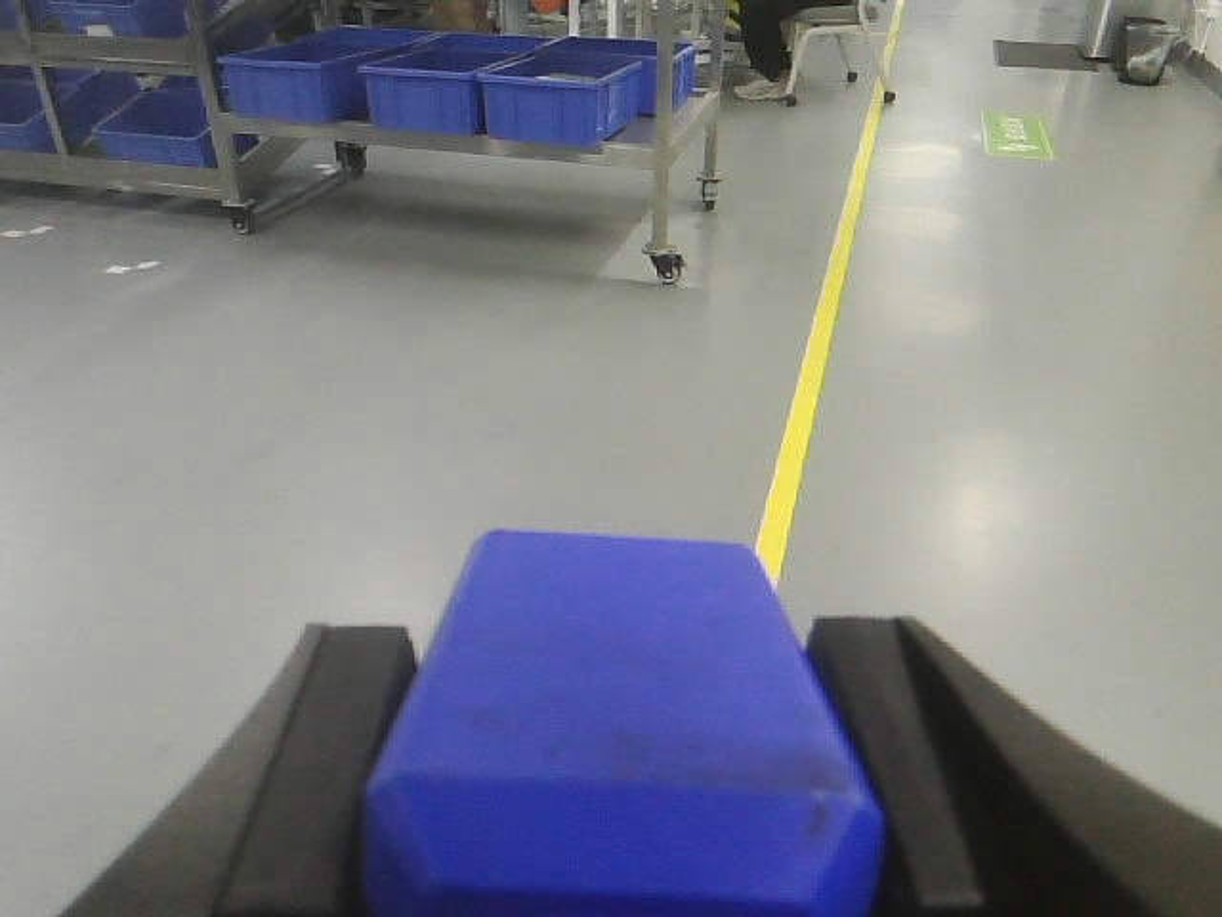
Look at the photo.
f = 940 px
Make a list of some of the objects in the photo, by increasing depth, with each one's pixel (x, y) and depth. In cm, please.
1. blue plastic bin: [583, 100], 244.5 cm
2. blue plastic bin: [430, 88], 254.1 cm
3. metal rolling rack: [653, 144], 254.8 cm
4. blue plastic bin: [316, 77], 261.5 cm
5. metal rolling rack: [231, 184], 291.2 cm
6. blue plastic bin: [161, 127], 318.0 cm

